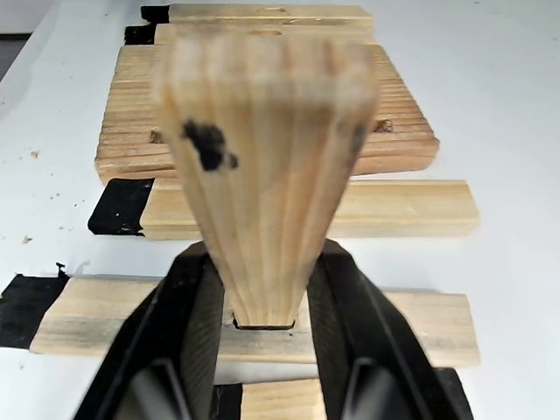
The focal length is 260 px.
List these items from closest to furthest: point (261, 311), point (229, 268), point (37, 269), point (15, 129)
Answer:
1. point (229, 268)
2. point (261, 311)
3. point (37, 269)
4. point (15, 129)

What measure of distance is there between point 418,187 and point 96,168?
20.0 cm

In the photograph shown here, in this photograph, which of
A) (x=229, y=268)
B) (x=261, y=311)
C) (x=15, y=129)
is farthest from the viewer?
(x=15, y=129)

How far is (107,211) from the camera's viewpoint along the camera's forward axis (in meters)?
0.152

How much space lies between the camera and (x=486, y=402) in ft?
0.405

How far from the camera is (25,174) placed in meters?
0.182

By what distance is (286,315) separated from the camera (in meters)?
0.102

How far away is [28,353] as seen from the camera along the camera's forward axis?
125 mm

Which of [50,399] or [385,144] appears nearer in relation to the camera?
[50,399]

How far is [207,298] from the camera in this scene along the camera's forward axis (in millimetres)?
70

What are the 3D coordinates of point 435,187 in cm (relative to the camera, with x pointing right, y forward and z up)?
(10.0, 16.7, 2.3)

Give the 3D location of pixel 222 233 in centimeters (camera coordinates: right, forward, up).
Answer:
(-1.2, 5.8, -0.2)

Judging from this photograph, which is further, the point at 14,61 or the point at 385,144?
the point at 14,61

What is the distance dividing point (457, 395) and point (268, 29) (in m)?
0.307

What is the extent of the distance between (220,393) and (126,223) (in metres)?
0.101

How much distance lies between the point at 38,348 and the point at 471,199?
245 mm

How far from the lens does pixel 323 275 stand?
7.1 cm

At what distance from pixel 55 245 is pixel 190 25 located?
0.234 meters

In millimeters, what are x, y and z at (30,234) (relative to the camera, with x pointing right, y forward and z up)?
(-148, 159, -5)

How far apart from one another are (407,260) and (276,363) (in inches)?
3.73

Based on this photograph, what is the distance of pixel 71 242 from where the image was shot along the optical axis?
0.517 ft

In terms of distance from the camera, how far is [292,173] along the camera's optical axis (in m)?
0.049
